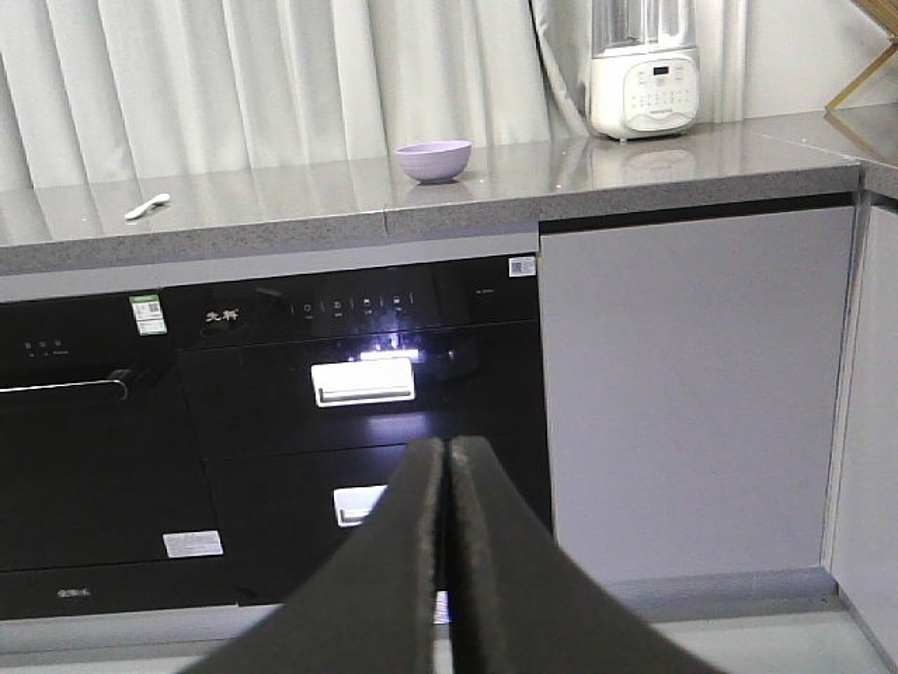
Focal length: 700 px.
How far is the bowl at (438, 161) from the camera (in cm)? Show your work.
Actual size ≈ 11.5 cm
Opposite edges: (399, 161), (467, 161)
Apparent size = 467 − 399 = 68 px
Depth = focal length × actual size / apparent size = 700 × 11.5 / 68 = 118.4 cm
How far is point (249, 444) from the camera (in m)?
1.181
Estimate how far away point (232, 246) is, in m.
1.042
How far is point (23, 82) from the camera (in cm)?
159.1
